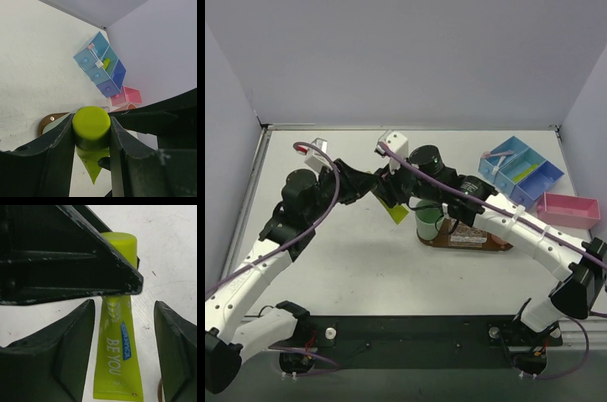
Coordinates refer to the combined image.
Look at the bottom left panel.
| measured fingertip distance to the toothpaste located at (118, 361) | 45 mm |
